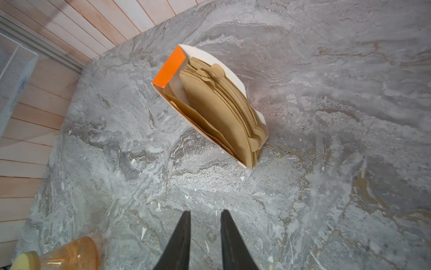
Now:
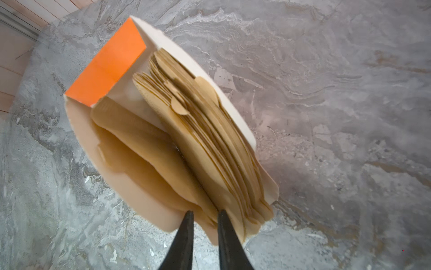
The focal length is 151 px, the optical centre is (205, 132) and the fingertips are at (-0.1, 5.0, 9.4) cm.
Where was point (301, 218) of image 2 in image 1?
[282, 150]
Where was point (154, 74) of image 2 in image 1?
[189, 69]
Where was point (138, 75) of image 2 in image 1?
[182, 71]
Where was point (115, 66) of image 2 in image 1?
[172, 68]
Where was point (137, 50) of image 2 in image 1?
[181, 59]
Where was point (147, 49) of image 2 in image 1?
[185, 58]
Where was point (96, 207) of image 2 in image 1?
[142, 177]
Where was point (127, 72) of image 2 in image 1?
[177, 71]
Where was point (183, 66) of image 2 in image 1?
[205, 62]
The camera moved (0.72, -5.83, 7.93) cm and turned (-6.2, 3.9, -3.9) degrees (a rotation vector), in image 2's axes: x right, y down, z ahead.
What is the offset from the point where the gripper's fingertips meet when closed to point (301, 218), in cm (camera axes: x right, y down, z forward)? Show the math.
Match in image 1: (282, 150)
Lens distortion: small
With the camera's turn undone = (282, 150) rotated by (6.2, -3.9, 3.9) degrees = (268, 138)
Disparity in y = 138 − 218 = -80 px
Pixels from centre = 138 − 132 = 6 px
Depth = (focal length × move down − pixels from centre × move ahead) ÷ disparity = (151 × (-5.83) − 6 × 7.93) ÷ (-80) = (-880.33 − 47.58) ÷ (-80) = -927.91 ÷ (-80) = 11.6 cm
Right of the camera ≈ 7.4 cm
Down from the camera ≈ 6.2 cm
From the fingertips = (right, down, depth) − fingertips = (7.4, 6.2, 11.6) − (-0.1, 5.0, 9.4) = (7.5, 1.2, 2.2) cm
Would closing now pinch that exact spot? no
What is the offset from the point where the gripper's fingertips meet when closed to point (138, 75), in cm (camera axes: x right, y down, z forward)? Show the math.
Match in image 1: (182, 71)
Lens distortion: small
With the camera's turn undone = (182, 71) rotated by (6.2, -3.9, 3.9) degrees = (175, 48)
Disparity in x = 175 − 138 = 37 px
Pixels from centre = 175 − 205 = -30 px
Depth = (focal length × move right − pixels from centre × move ahead) ÷ disparity = (151 × 0.72 − (-30) × 7.93) ÷ 37 = (108.72 − (-237.9)) ÷ 37 = 346.62 ÷ 37 = 9.4 cm
Right of the camera ≈ -4.2 cm
Down from the camera ≈ -3.3 cm
From the fingertips = (right, down, depth) − fingertips = (-4.2, -3.3, 9.4) − (-0.1, 5.0, 9.4) = (-4.1, -8.3, 0.0) cm
Would closing now pinch that exact spot? no
